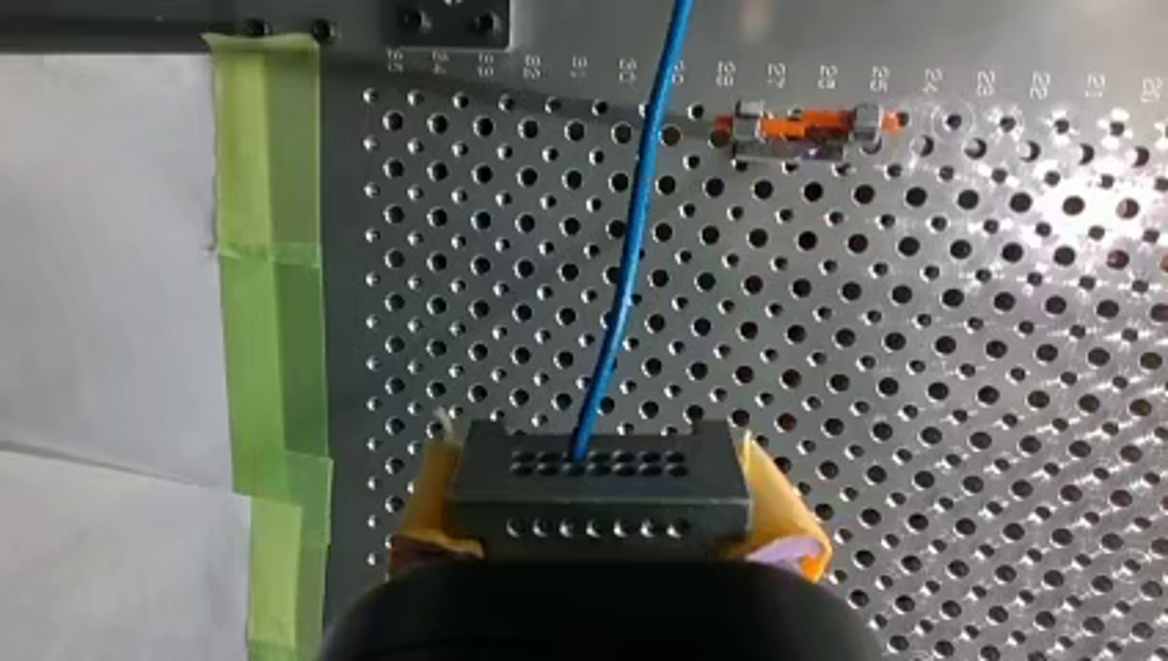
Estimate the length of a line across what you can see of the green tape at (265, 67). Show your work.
Physical size ≈ 4.8 cm
Edge pixels: (226, 349), (322, 344)
Size in pixels = √((322 - 226)² + (349 - 344)²) = 96 px
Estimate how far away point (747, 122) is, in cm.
18.4
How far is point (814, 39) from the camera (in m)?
0.329
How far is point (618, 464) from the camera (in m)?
0.118
